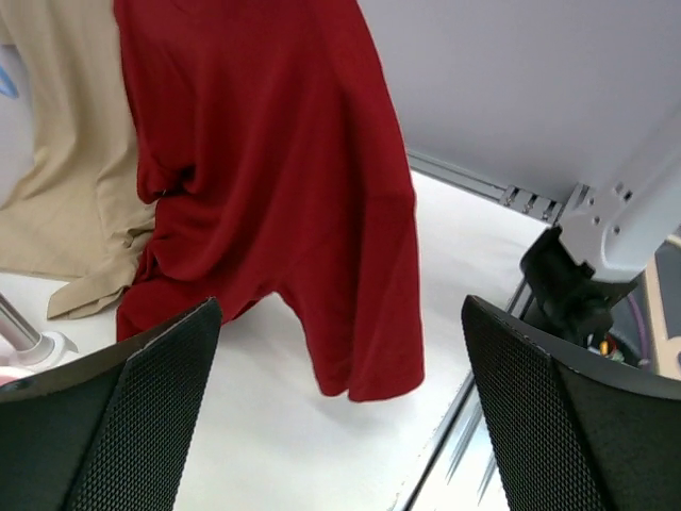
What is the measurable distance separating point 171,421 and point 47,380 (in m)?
0.040

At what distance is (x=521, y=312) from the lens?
0.496 metres

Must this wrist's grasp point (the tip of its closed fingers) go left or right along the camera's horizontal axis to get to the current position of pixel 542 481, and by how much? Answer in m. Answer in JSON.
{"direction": "right", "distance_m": 0.047}

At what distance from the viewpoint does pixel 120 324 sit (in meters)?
0.477

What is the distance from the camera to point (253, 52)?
0.218 m

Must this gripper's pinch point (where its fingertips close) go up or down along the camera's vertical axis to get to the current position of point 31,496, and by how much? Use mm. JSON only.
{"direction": "down", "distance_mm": 20}

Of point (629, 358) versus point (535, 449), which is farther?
point (629, 358)

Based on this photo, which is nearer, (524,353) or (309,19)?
(524,353)

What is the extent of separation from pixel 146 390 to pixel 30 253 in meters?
0.627

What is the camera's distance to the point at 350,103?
0.181 metres

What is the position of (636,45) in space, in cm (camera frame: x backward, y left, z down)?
(-50.1, -35.6, -26.0)

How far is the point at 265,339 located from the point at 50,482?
420mm

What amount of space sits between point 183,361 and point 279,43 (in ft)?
0.515

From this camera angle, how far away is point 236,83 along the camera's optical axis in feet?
0.796

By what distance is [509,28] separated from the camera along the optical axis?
56.7 cm

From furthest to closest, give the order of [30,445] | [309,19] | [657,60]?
[657,60]
[309,19]
[30,445]

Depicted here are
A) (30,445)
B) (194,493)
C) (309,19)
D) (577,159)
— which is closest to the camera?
(30,445)

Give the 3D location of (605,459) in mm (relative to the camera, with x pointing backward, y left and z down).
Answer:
(-71, -45, 35)

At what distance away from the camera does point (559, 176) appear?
0.653m

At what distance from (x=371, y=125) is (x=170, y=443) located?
0.142 meters

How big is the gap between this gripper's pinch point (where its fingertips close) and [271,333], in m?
0.353

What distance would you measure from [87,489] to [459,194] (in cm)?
63.2

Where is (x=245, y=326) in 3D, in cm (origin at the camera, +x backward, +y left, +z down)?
(-49.3, 11.7, 8.0)

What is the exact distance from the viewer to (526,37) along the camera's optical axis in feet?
1.844

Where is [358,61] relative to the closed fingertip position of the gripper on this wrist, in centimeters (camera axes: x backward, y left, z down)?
(-3.0, -0.8, -10.3)

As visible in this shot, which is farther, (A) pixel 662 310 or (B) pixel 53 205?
(B) pixel 53 205

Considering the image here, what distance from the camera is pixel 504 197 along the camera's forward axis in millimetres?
666
